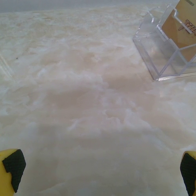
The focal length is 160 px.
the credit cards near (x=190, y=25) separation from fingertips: 20 cm
